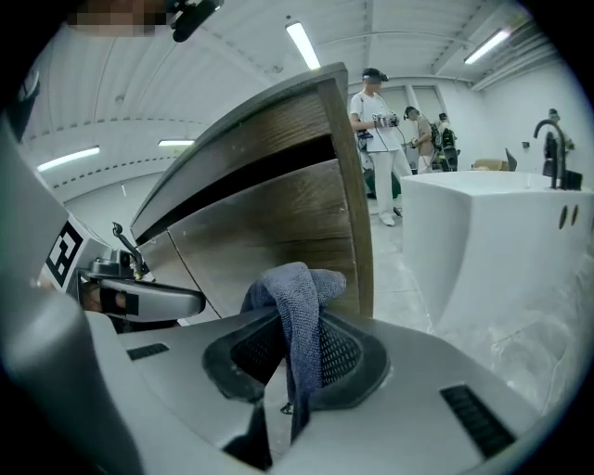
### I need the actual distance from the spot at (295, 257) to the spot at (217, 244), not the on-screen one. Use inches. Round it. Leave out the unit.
5

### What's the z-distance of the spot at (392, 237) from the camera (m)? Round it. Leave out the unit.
1.28

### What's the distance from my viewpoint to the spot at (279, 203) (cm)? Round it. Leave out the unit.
16

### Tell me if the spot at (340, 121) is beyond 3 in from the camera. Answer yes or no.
Yes.

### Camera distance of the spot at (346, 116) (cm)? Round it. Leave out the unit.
10

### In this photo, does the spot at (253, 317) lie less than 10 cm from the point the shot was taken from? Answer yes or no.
Yes.

